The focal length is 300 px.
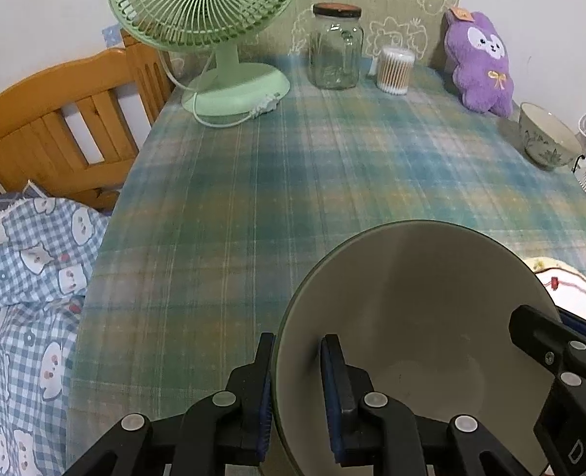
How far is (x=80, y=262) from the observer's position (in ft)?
1.797

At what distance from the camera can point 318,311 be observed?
113 mm

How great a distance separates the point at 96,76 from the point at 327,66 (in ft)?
1.482

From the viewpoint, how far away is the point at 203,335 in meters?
0.214

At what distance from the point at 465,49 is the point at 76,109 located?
0.800m

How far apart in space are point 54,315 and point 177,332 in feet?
1.259

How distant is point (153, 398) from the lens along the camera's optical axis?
0.182 metres

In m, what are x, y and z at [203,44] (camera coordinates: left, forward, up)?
(0.105, 0.288, 0.231)

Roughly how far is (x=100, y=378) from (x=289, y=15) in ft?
1.959

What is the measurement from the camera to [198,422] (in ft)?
0.207

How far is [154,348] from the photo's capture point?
206 mm

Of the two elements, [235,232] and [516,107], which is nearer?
[235,232]

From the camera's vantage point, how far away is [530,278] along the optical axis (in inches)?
4.06

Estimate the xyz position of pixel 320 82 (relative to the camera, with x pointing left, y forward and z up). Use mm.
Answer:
(-43, 431, 250)

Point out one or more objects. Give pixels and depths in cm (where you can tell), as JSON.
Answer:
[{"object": "large grey-green bowl", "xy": [414, 327], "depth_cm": 13.8}, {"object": "small patterned bowl", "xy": [543, 137]}]

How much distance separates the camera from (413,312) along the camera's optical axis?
137 mm

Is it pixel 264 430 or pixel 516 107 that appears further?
pixel 516 107

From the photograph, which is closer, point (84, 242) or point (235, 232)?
point (235, 232)
